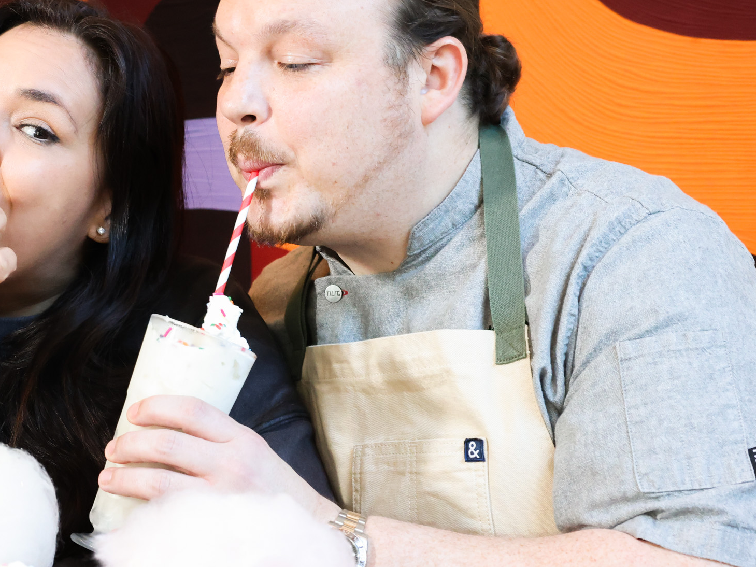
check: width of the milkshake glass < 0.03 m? no
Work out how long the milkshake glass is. 0.19 m
